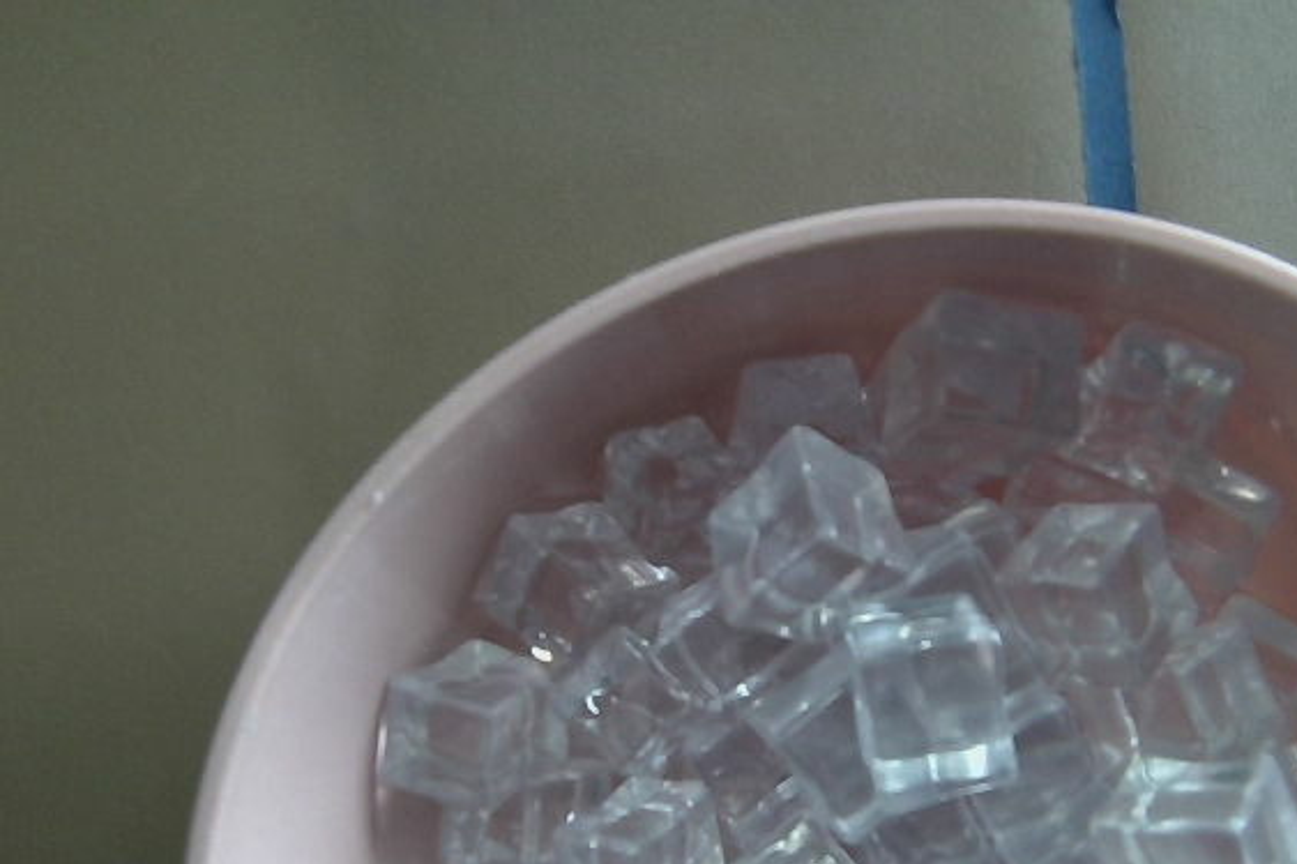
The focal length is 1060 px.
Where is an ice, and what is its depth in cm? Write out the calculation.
Location: (565, 574)
Edge pixels: (518, 633), (618, 525)
Size in the image = sqrt((618 - 518)^2 + (633 - 525)^2) = 147 px
Actual size: about 2.5 cm
Distance = focal length * actual size / size in the image = 1060 * 2.5 / 147 = 18.0 cm
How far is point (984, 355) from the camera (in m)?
0.159
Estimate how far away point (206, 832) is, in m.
0.133
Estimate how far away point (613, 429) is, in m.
0.178
